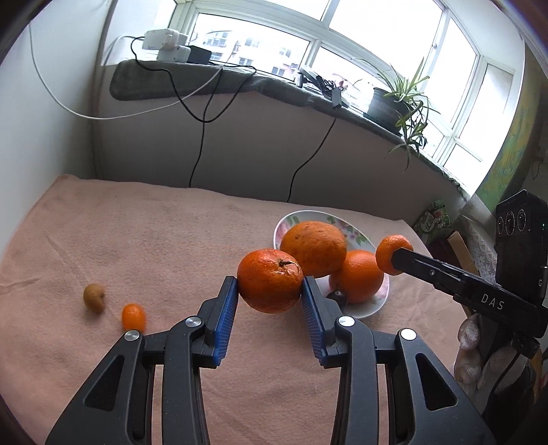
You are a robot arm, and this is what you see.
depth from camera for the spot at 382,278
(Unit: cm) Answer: Roughly 22.1 centimeters.
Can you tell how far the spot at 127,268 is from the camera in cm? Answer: Roughly 18.7 centimeters.
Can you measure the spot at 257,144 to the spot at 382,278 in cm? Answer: Roughly 35.2 centimeters.
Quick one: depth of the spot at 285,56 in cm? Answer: Roughly 89.1 centimeters.
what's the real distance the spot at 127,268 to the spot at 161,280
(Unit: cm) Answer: Roughly 4.4 centimeters.
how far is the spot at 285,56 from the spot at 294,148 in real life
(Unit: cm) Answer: Roughly 90.1 centimeters.
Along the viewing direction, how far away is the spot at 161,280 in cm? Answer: Roughly 19.5 centimeters.
